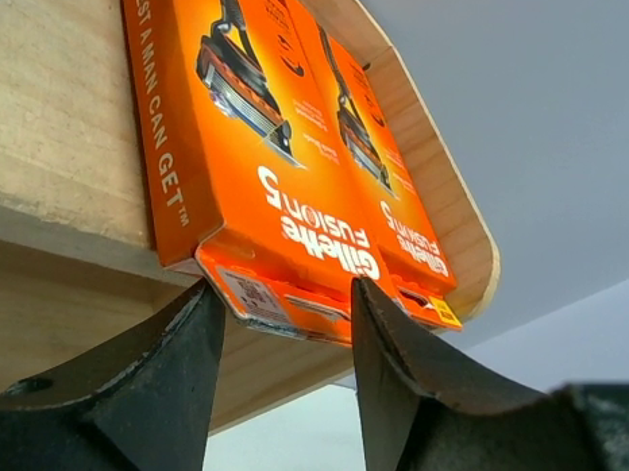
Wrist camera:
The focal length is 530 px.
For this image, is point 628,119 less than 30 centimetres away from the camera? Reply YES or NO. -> NO
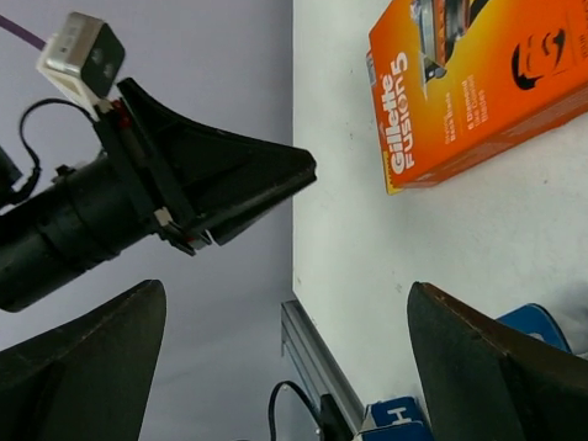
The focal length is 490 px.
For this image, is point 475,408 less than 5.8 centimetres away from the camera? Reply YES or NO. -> NO
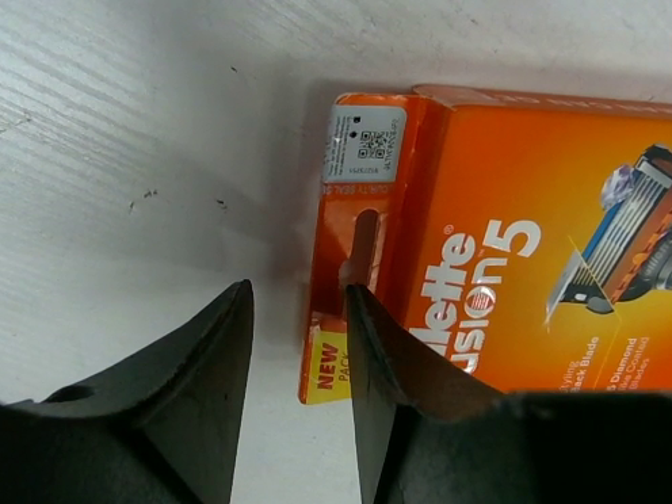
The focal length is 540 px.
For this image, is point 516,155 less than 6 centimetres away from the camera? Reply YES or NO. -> NO
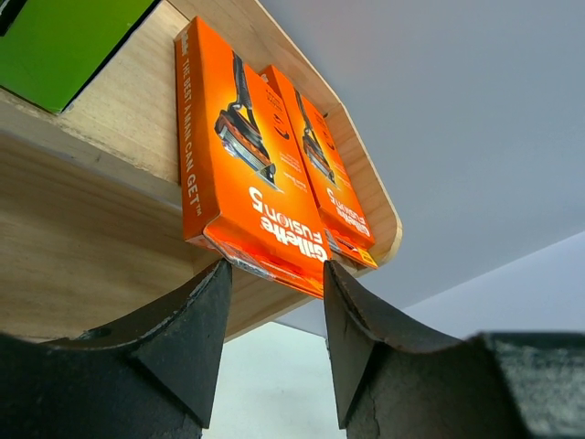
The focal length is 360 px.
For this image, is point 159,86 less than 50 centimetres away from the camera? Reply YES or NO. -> YES
